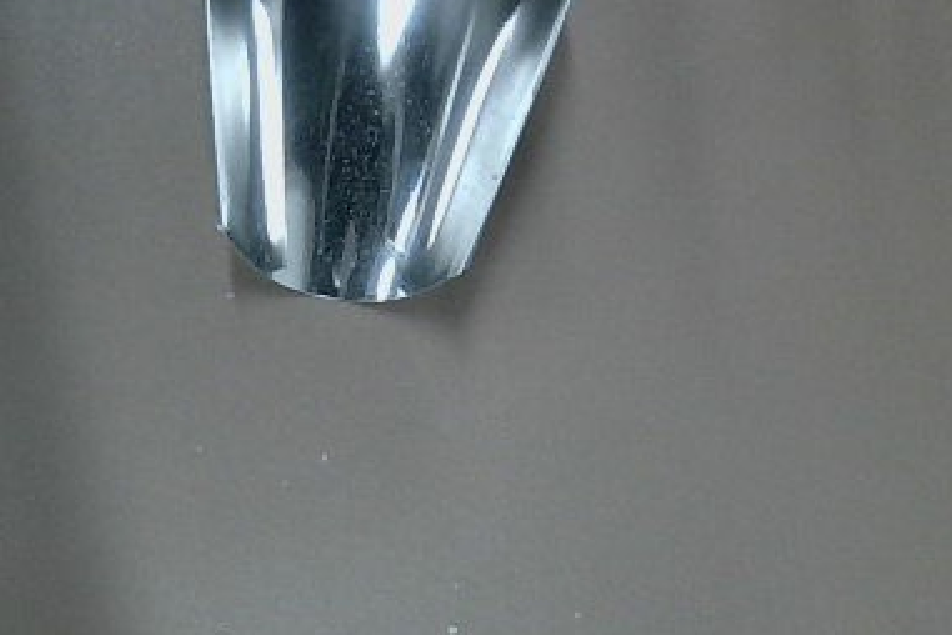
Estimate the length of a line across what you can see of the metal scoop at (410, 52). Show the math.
Physical size: about 9.1 cm
Endpoints: (208, 52), (553, 52)
Size in the image = 553 - 208 = 345 px
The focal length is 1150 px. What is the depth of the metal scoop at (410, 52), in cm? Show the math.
Depth = focal length * physical size / size in the image = 1150 * 9.1 / 345 = 30.3 cm
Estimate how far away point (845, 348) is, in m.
0.338
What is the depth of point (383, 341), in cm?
33.2
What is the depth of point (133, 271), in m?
0.329
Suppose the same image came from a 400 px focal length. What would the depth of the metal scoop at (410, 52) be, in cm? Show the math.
Depth = focal length * physical size / size in the image = 400 * 9.1 / 345 = 10.6 cm
